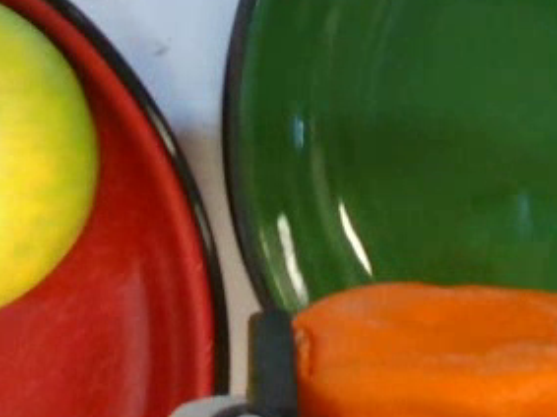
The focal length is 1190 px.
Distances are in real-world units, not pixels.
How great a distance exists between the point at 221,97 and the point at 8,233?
7.8 cm

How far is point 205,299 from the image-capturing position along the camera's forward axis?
0.970 feet

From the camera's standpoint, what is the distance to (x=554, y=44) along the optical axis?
311 millimetres

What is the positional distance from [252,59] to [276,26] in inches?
0.42

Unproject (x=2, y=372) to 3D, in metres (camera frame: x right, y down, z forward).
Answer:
(-0.078, 0.046, 0.335)

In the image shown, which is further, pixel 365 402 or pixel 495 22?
pixel 495 22

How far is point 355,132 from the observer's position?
0.314 m

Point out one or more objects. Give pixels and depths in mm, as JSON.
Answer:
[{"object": "red plate", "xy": [97, 343], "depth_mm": 331}, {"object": "orange block", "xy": [469, 416], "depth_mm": 157}]

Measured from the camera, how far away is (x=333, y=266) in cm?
31.2

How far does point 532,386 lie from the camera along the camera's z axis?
15.9cm

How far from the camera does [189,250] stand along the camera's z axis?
0.294m

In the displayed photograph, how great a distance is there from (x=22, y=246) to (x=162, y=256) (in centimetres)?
4.6

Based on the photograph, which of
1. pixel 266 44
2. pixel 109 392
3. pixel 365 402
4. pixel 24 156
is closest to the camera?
pixel 365 402

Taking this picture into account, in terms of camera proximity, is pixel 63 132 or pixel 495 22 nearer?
pixel 63 132

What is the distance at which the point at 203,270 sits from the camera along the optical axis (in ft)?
0.966

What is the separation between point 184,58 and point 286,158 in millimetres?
45

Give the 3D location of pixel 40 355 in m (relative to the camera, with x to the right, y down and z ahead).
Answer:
(-0.067, 0.041, 0.334)

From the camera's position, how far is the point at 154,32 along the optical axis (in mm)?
328
